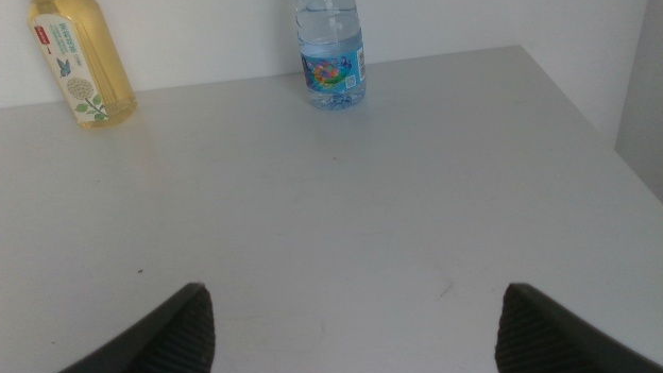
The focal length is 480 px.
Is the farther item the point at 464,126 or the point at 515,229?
the point at 464,126

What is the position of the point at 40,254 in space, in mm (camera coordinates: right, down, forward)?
(-227, 53, 377)

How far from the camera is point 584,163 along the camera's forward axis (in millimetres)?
388

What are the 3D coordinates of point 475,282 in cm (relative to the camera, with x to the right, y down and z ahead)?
(9.0, 6.0, 30.2)

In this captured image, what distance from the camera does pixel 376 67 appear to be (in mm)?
598

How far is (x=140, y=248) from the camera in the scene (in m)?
0.368

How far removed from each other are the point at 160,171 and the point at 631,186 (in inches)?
15.64

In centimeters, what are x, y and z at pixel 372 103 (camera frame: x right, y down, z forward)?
(4.4, -9.0, 52.1)

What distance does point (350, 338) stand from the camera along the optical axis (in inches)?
11.01

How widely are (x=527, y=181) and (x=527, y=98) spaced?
0.477 feet

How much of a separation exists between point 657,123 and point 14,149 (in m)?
0.763

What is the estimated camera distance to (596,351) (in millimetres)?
83

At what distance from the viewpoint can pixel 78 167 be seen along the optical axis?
19.14 inches

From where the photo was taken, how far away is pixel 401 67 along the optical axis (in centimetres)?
58.9

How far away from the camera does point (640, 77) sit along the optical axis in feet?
2.032

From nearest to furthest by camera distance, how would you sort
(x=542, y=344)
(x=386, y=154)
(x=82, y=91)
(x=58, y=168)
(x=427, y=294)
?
(x=542, y=344) < (x=427, y=294) < (x=386, y=154) < (x=58, y=168) < (x=82, y=91)

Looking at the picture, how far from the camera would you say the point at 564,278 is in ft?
0.971

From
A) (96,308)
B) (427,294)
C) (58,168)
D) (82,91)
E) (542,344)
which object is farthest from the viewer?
(82,91)

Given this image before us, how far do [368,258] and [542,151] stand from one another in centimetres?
19.0

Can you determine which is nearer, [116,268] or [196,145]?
[116,268]

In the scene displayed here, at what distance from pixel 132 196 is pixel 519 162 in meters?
0.335

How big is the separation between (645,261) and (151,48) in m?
0.560

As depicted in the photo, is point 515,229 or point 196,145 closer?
point 515,229
